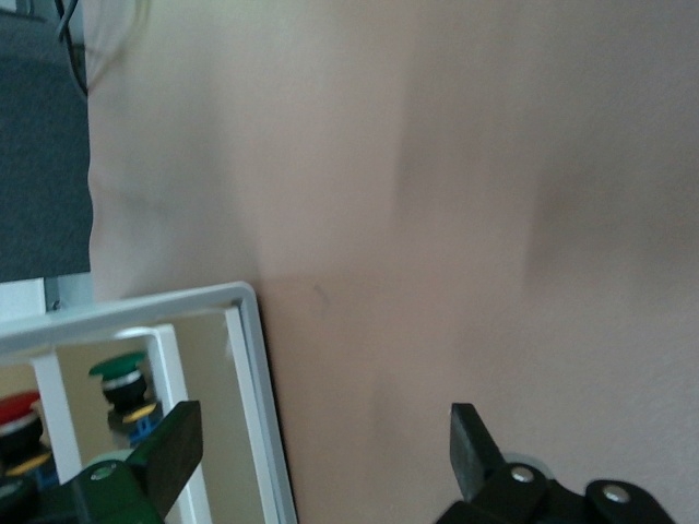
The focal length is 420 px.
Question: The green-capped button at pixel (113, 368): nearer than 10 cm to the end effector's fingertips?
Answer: No.

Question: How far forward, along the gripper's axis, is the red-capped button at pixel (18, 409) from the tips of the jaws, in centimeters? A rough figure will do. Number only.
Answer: 11

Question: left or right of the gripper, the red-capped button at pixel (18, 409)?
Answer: left

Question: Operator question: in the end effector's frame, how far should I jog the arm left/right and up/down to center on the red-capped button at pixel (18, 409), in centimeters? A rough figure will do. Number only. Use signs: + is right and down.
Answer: -21, 4

